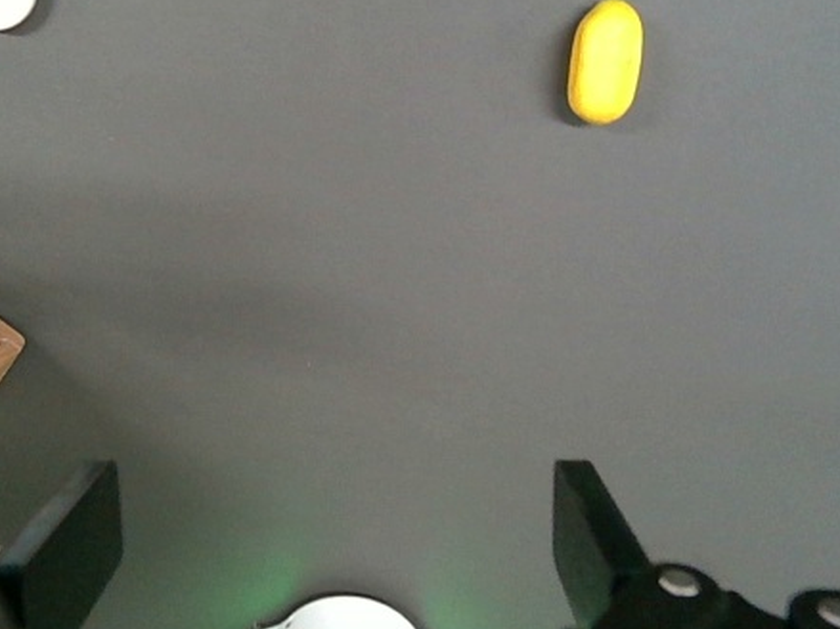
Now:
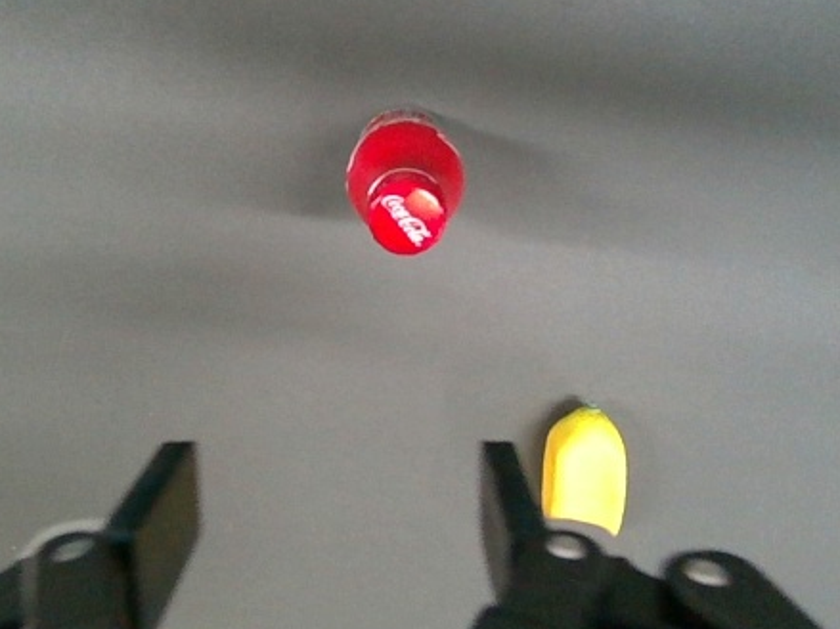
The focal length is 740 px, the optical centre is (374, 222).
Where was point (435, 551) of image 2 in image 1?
[473, 145]
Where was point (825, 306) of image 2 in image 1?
out of view
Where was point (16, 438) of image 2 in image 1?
[120, 27]
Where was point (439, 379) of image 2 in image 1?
out of view
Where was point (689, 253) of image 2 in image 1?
out of view
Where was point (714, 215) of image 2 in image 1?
out of view
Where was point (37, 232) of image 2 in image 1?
out of view
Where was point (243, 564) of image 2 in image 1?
[308, 153]
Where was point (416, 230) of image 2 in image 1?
out of view
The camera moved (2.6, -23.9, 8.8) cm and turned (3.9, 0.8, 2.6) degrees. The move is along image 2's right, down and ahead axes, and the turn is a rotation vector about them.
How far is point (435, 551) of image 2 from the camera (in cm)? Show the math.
In image 1: (473, 145)
Lens distortion: small
Without the rotation = (473, 145) rotated by (-3.9, -0.8, -2.6) degrees = (460, 192)
Disparity in y = 192 - 551 = -359 px
Pixels from centre = 192 - 222 = -30 px
Depth = (focal length * move down - pixels from centre * move ahead) / disparity = (740 * (-23.9) - (-30) * 8.8) / (-359) = (-17686 - (-264)) / (-359) = -17422 / (-359) = 48.5 cm
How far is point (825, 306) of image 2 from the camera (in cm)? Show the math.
In image 1: out of view, so can't triangulate
Depth: about 43.9 cm
